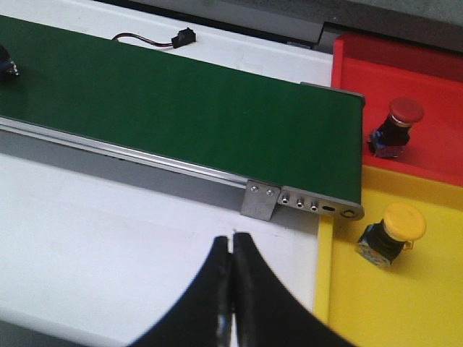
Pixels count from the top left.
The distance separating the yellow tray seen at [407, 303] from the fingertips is 30.8 cm.
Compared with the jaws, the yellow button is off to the right.
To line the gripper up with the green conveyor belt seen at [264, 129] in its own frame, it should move 3.2 cm to the right and 2.6 cm down.
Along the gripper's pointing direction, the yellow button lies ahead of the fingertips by 18.2 cm.
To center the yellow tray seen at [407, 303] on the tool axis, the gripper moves 17.0 cm to the right and 17.9 cm down.
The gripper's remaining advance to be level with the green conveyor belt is 26.9 cm.
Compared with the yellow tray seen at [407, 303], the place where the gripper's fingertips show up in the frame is higher.
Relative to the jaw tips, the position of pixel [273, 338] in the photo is lower.
